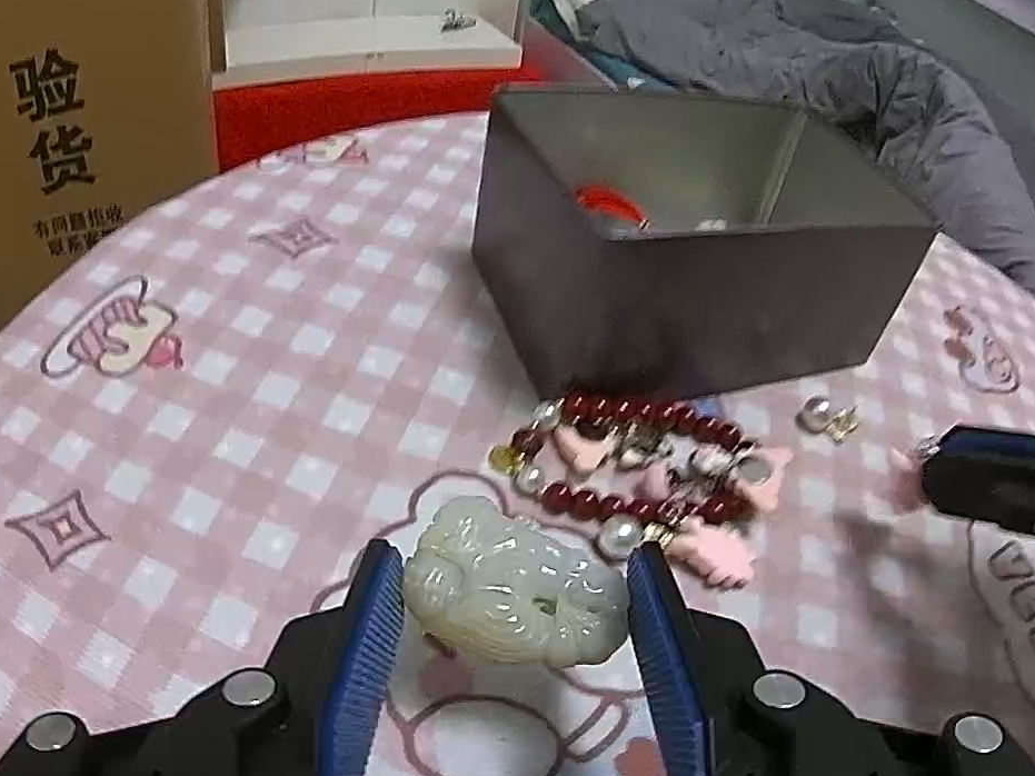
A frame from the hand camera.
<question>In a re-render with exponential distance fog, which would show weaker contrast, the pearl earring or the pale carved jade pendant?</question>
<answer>the pearl earring</answer>
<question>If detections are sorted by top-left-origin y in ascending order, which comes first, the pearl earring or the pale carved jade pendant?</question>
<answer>the pearl earring</answer>
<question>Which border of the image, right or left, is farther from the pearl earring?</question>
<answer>left</answer>
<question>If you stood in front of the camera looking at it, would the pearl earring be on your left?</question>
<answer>yes</answer>
